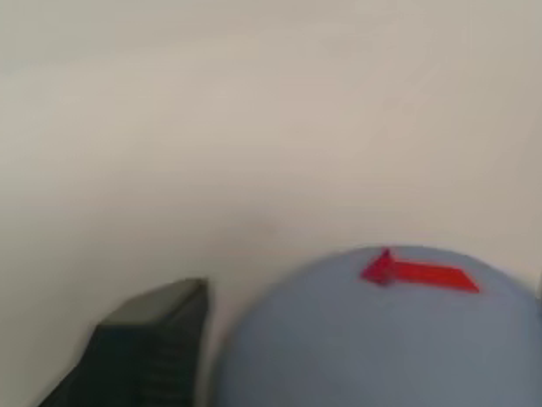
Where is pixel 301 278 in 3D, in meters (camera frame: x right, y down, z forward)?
(0.004, 0.011, 0.099)

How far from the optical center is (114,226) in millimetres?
133

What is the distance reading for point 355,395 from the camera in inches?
3.21

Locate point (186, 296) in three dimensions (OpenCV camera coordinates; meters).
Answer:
(-0.011, 0.012, 0.089)

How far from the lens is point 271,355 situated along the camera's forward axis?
0.291 feet

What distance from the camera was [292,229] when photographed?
12.7 cm

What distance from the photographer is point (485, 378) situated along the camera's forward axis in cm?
8.2

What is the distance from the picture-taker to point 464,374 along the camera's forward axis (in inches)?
3.23

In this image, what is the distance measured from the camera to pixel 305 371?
0.086m

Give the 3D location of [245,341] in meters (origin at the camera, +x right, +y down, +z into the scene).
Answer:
(-0.004, 0.019, 0.092)

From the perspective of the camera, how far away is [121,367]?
7.0cm

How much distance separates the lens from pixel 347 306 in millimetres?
92
